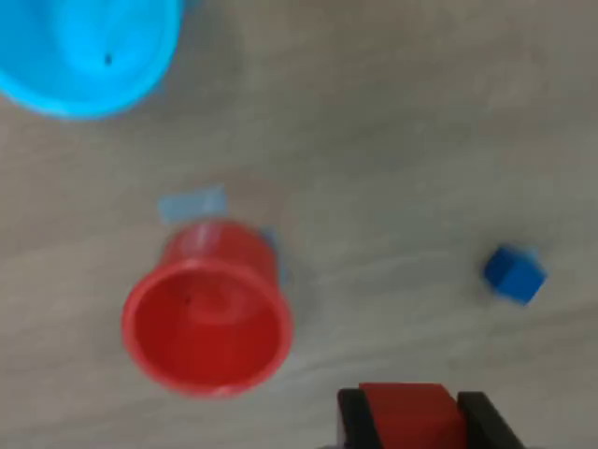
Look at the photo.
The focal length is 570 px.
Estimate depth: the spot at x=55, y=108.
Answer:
Roughly 26.3 centimetres.
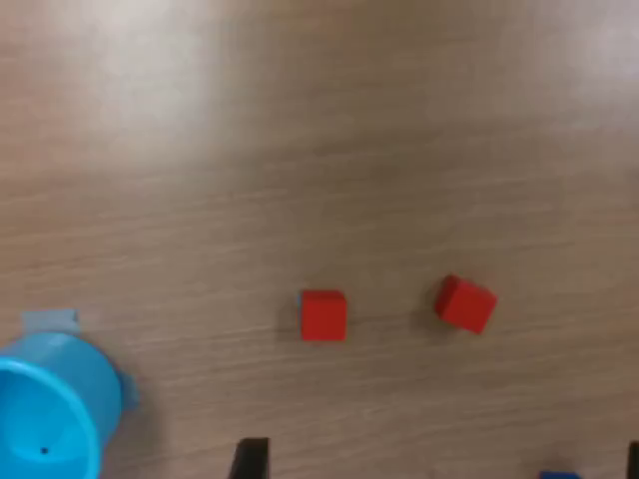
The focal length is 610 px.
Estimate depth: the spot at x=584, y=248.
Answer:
Roughly 38.8 centimetres.
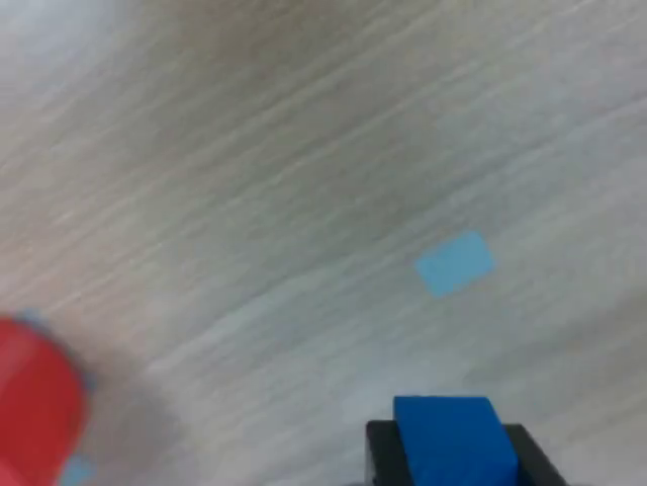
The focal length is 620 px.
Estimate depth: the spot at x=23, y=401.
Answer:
Roughly 22.0 centimetres.
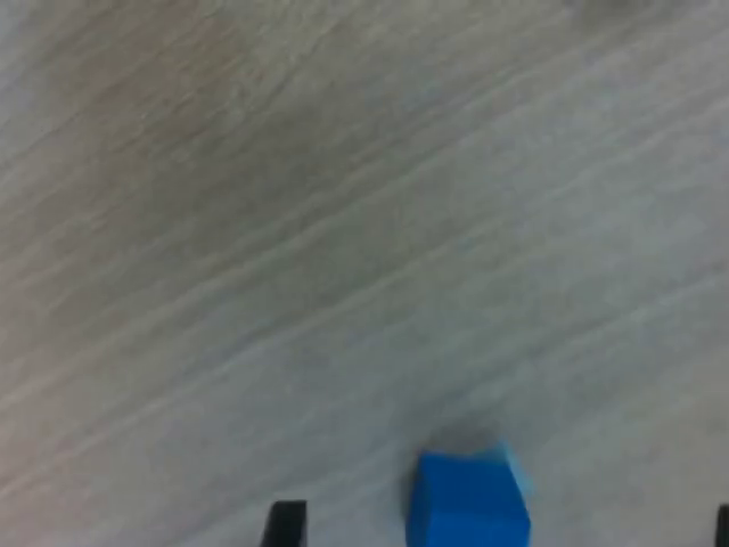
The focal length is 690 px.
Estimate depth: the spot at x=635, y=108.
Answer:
Roughly 16.7 centimetres.
